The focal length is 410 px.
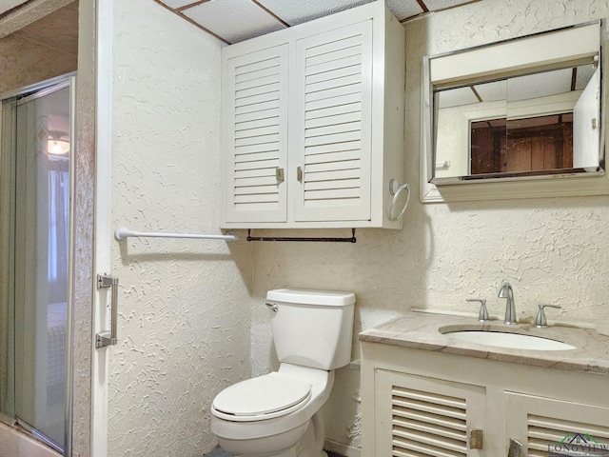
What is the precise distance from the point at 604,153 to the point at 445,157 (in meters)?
0.54

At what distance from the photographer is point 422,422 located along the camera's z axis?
4.30ft

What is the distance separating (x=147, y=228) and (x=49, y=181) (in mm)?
517

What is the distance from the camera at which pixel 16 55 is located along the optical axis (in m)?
2.12

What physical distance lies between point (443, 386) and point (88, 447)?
4.15 ft

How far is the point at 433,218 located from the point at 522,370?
786 millimetres

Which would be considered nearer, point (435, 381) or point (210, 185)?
point (435, 381)

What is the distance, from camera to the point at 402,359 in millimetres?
1330

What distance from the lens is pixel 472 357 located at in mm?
1214

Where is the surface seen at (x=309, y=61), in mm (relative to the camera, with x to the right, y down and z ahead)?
(23, -742, 1833)

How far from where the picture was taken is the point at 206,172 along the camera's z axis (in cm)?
200

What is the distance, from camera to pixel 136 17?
167 centimetres

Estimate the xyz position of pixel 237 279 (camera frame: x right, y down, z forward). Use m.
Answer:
(-0.35, 0.27, 2.18)

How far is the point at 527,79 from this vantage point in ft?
5.16

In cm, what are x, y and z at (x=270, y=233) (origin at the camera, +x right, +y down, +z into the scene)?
(-18, 3, 220)

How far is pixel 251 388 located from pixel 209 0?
1.62 meters

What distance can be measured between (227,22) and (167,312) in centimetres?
135

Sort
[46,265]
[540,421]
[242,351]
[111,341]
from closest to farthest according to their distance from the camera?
[540,421]
[111,341]
[46,265]
[242,351]

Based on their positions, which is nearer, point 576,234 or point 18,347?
point 576,234

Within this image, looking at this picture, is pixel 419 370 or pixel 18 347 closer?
pixel 419 370

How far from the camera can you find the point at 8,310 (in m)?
1.94

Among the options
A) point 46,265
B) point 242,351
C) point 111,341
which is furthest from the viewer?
point 242,351

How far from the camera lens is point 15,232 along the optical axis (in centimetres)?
192
